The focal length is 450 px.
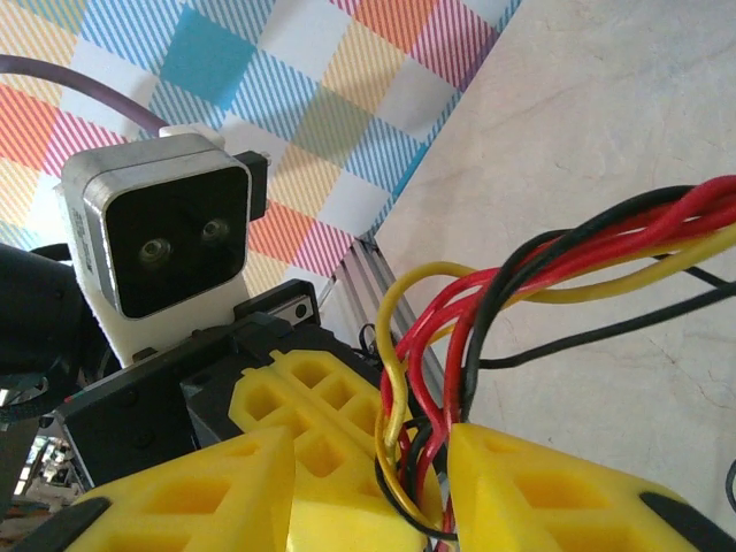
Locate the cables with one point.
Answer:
(552, 259)

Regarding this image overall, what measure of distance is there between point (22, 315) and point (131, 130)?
46.7 cm

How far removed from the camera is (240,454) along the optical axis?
0.079 meters

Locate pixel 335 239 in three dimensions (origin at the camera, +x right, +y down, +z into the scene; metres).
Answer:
(-0.043, -0.060, 0.714)

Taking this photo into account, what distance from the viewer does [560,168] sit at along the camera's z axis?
397 millimetres

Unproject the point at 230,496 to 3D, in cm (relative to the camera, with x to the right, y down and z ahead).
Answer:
(-1.9, 3.2, 6.5)

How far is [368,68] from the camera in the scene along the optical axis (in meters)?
0.590

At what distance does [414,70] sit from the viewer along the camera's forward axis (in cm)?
60.5

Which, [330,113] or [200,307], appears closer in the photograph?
[200,307]

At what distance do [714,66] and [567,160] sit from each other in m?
0.114

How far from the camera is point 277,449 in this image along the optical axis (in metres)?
0.081

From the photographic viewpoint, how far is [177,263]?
131 millimetres

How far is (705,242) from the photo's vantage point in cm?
7.6

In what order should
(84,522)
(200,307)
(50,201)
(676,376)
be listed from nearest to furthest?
1. (84,522)
2. (200,307)
3. (676,376)
4. (50,201)

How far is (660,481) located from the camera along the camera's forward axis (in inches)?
9.95

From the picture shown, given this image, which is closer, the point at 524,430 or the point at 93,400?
the point at 93,400

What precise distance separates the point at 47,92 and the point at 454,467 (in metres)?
0.632

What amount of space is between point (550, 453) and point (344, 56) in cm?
59.2
